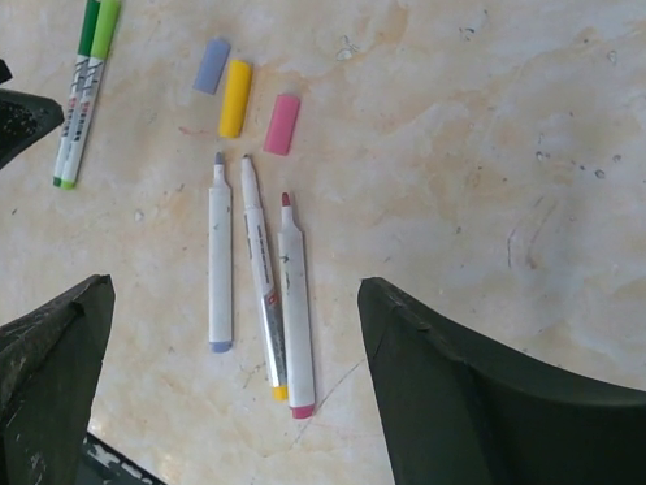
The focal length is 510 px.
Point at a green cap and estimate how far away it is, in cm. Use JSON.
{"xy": [111, 5], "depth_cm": 35.0}
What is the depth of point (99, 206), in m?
0.367
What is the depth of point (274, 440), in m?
0.270
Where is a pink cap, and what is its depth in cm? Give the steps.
Pixel: (284, 118)
Edges: (275, 152), (289, 95)
Size in the image = sqrt((289 - 275)**2 + (152 - 95)**2) = 59 px
True size ~ 3.0 cm
Depth = focal length * true size / size in the image = 510 * 3.0 / 59 = 25.9 cm
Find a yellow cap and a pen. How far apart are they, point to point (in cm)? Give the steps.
Yellow cap: pixel (238, 87), depth ~ 27.6 cm
Pen: pixel (255, 222), depth ~ 27.1 cm
Gap across the image ~ 7.4 cm
Depth gap = 27.6 - 27.1 = 0.5 cm
Total distance = sqrt(gap across the image**2 + depth gap**2) = sqrt(7.4**2 + 0.5**2) = 7.4 cm
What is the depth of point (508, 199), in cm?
20.3
